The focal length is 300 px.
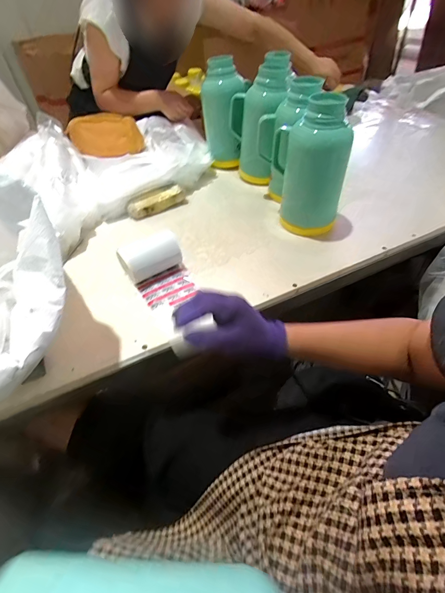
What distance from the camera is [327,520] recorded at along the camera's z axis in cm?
31.7

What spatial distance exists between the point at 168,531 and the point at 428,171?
122.1cm

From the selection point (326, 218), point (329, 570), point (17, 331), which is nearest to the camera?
point (329, 570)

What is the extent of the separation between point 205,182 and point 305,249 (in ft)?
1.204

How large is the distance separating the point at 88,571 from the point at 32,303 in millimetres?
278

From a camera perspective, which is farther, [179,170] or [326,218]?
[179,170]

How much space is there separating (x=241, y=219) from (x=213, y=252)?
0.137m

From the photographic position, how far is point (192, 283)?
0.628m

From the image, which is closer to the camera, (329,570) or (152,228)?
(329,570)

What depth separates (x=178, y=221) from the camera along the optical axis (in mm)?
752

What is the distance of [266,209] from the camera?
78.4 cm

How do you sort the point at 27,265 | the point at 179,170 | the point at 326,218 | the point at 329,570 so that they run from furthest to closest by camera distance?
the point at 179,170 → the point at 326,218 → the point at 27,265 → the point at 329,570

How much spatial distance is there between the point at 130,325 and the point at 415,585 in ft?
1.616

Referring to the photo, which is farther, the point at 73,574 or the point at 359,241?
the point at 359,241

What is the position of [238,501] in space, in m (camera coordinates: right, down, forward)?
(0.025, 0.308, 0.458)

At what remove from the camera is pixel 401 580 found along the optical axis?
21.4 centimetres

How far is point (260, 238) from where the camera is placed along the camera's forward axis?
2.324 ft

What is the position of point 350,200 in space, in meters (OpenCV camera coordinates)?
(0.344, -0.259, 0.818)

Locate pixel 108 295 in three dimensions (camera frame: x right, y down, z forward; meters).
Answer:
(-0.231, -0.002, 0.615)

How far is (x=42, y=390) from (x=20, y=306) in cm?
20.3

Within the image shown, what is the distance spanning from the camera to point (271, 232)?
72.1 centimetres

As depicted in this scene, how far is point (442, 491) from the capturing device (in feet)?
0.682

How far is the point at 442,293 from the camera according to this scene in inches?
25.76
